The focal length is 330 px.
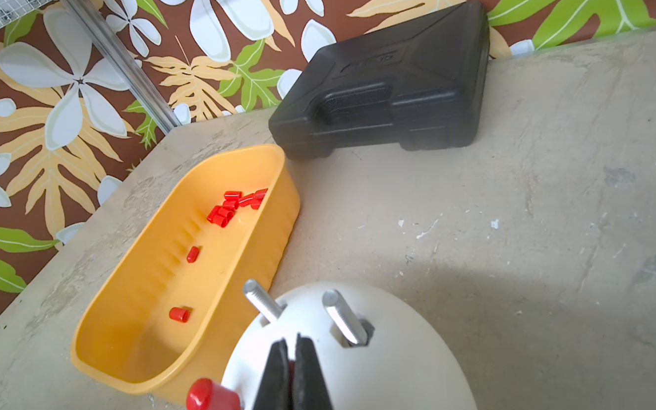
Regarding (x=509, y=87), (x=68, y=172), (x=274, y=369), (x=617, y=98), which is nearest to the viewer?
(x=274, y=369)

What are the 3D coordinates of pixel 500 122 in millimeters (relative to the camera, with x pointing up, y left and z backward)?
(77, -166, -344)

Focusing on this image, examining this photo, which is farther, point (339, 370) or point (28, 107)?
point (28, 107)

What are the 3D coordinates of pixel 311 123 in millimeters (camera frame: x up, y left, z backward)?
(89, 20, -381)

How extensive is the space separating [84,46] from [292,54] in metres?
0.478

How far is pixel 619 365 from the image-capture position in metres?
0.201

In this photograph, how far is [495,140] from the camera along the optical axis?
0.331m

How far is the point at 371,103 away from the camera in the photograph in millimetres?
371

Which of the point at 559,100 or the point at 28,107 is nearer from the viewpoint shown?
the point at 559,100

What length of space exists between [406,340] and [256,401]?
82mm

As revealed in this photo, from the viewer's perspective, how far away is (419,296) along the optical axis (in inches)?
10.38

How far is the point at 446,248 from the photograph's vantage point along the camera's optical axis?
279 millimetres

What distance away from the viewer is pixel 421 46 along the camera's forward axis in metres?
0.371

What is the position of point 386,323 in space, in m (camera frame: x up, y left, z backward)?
(-0.044, -0.022, -0.145)

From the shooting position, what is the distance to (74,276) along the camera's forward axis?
49.0cm

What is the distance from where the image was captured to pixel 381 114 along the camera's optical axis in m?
0.354

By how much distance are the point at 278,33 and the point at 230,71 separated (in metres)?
0.148

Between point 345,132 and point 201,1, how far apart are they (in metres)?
0.382

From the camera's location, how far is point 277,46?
21.52 inches

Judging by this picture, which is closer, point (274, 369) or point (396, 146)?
point (274, 369)

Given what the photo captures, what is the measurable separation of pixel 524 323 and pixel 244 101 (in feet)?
1.955

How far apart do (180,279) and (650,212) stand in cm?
40.7

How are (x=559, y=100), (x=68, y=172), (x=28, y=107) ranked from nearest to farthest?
(x=559, y=100) < (x=28, y=107) < (x=68, y=172)
